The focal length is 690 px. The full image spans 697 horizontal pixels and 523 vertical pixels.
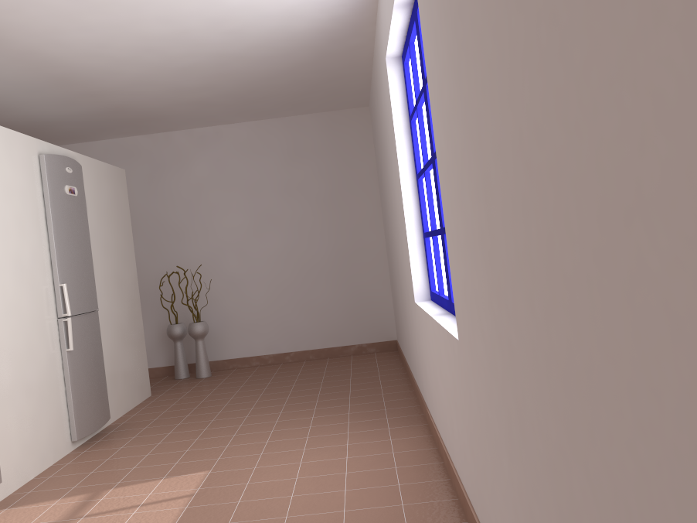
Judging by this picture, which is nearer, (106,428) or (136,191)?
(106,428)

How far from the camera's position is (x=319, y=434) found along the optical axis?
13.3ft

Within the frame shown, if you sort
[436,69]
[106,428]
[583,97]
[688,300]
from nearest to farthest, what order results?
[688,300]
[583,97]
[436,69]
[106,428]

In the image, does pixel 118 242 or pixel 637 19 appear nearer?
pixel 637 19

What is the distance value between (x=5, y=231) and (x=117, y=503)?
165 centimetres

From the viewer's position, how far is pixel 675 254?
2.17 ft

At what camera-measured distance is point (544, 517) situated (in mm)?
1352

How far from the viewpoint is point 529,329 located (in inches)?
50.4

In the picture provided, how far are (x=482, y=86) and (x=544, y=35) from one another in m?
0.46

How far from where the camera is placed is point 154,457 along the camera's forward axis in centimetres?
395

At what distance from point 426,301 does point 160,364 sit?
398cm

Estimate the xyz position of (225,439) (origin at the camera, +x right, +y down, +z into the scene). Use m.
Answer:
(-0.75, 1.08, 4.18)

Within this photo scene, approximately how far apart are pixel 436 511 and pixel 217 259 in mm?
4744

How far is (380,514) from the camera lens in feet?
8.98

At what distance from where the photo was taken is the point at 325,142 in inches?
275

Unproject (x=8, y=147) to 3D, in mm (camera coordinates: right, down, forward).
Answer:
(-1981, -663, 3928)

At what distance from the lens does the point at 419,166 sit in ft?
12.9

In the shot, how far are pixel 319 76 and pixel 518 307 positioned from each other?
4.54 m

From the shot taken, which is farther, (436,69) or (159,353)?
(159,353)

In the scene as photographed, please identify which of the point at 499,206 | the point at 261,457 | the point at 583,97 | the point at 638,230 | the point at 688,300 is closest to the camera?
the point at 688,300

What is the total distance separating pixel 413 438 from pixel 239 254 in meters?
3.73

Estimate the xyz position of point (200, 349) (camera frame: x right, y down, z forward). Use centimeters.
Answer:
(-144, 85, 664)

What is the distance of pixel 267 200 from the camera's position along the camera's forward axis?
701cm
